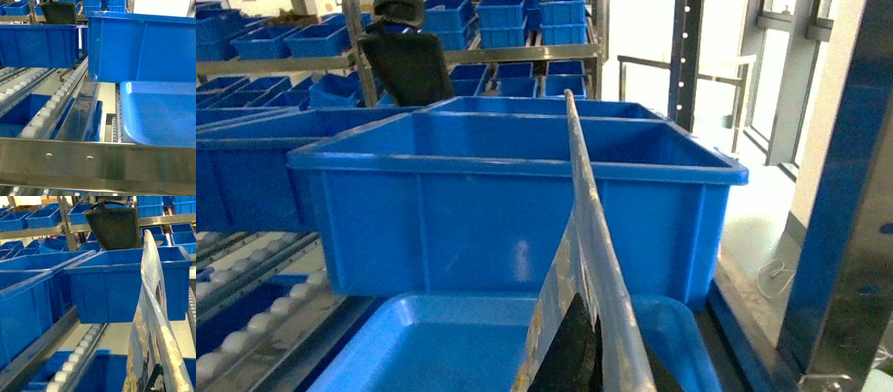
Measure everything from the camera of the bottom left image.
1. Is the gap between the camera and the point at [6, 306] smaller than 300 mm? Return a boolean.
False
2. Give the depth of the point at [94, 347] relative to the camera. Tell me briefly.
666 mm or so.
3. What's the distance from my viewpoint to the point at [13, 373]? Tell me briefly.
About 503 mm.
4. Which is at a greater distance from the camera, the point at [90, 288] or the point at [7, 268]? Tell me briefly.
The point at [7, 268] lies farther out.
